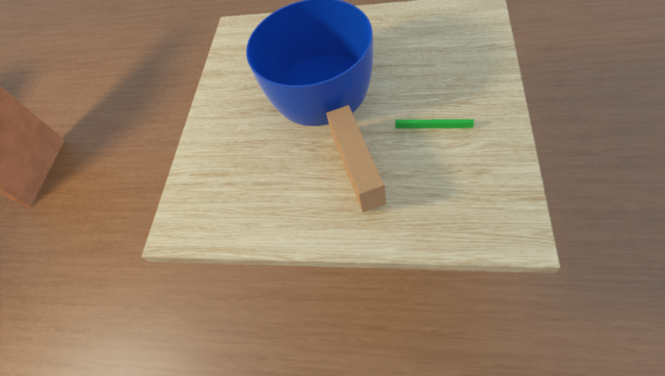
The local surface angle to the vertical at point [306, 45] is 13 degrees.
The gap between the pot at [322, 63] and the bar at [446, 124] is 8.5 centimeters.
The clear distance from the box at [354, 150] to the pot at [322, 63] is 1.3 centimeters.
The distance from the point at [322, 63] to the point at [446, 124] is 33.1 centimeters.
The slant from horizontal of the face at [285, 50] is 79 degrees.
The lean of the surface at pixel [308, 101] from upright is 4 degrees.
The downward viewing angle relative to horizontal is 58 degrees.
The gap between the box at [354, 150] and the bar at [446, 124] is 7.9 centimeters.
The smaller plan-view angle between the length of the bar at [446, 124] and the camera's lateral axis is 7 degrees.
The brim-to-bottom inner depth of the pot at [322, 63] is 13.2 centimeters.
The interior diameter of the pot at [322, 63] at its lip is 24.4 centimeters.
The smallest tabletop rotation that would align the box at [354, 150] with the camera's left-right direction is 73 degrees.
